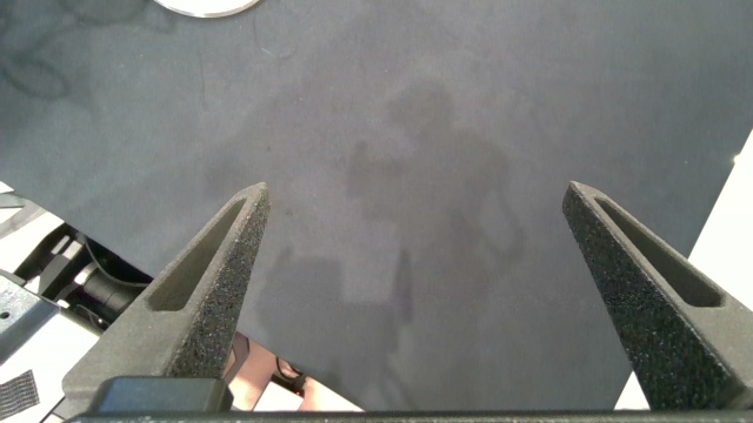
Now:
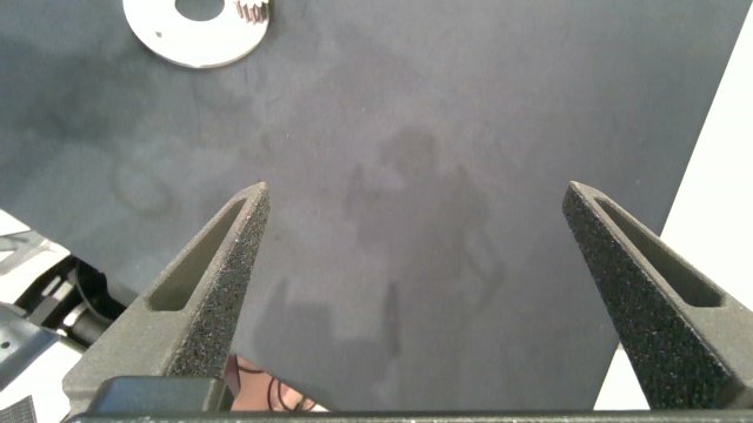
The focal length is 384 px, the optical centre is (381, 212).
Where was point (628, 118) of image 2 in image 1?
[682, 88]
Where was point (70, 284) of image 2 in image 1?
[79, 244]
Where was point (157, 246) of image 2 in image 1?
[158, 218]
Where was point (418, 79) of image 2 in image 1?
[448, 37]
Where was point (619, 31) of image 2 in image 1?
out of view
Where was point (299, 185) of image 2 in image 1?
[313, 154]
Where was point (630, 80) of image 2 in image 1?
[688, 44]
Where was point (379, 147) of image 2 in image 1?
[402, 114]
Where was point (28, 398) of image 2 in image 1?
[29, 373]
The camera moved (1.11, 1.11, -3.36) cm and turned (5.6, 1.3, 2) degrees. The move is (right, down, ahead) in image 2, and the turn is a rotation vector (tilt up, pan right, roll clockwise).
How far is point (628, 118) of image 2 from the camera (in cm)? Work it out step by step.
Match in image 1: (682, 88)
Lens distortion: small
With the camera's turn undone = (682, 88) rotated by (-5.6, -1.3, -2) degrees = (657, 120)
Shift in x = 657 - 628 = 29 px
Pixels from centre = 657 - 381 = 276 px
Depth = (focal length · move right - pixels from centre · move ahead) / shift = (384 · 1.11 - 276 · (-3.36)) / 29 = (426.24 - (-927.36)) / 29 = 1353.6 / 29 = 46.7 cm
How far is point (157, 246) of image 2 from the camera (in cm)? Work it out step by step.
Match in image 1: (158, 218)
Lens distortion: small
With the camera's turn undone = (158, 218) rotated by (-5.6, -1.3, -2) degrees = (145, 264)
Shift in y = 264 - 246 = 18 px
Pixels from centre = 264 - 212 = 52 px
Depth = (focal length · move down - pixels from centre · move ahead) / shift = (384 · 1.11 - 52 · (-3.36)) / 18 = (426.24 - (-174.72)) / 18 = 600.96 / 18 = 33.4 cm
